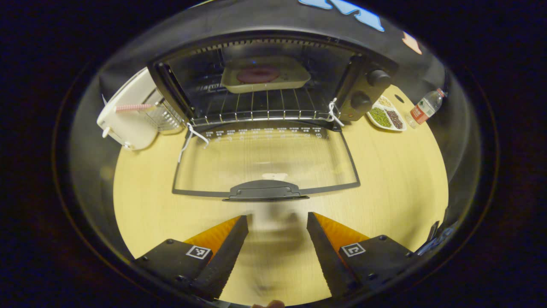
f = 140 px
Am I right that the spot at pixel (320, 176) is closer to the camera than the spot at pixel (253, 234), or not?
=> no
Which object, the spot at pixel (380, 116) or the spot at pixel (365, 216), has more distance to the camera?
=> the spot at pixel (380, 116)
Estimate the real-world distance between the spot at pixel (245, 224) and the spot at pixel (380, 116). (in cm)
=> 39.5 centimetres
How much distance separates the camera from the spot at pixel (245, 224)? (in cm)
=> 13.8 centimetres
